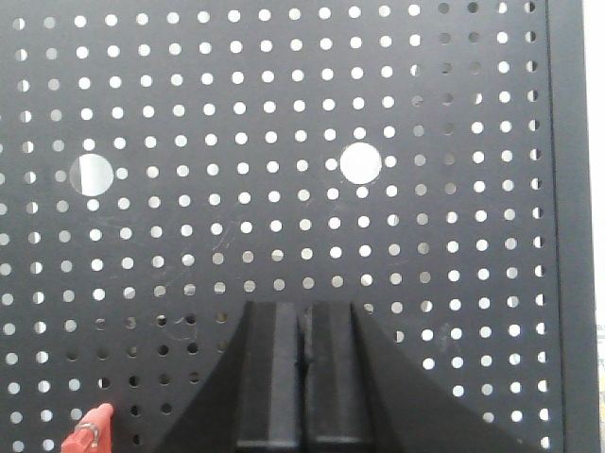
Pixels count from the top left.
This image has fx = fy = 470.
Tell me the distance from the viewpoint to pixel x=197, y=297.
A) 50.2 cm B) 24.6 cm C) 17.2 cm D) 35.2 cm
B) 24.6 cm
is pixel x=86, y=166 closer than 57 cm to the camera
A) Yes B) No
A) Yes
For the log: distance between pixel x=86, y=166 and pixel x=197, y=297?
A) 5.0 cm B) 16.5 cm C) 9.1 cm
C) 9.1 cm
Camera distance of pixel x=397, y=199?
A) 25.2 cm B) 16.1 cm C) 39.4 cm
A) 25.2 cm
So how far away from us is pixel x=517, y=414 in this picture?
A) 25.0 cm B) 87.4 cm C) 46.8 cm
A) 25.0 cm
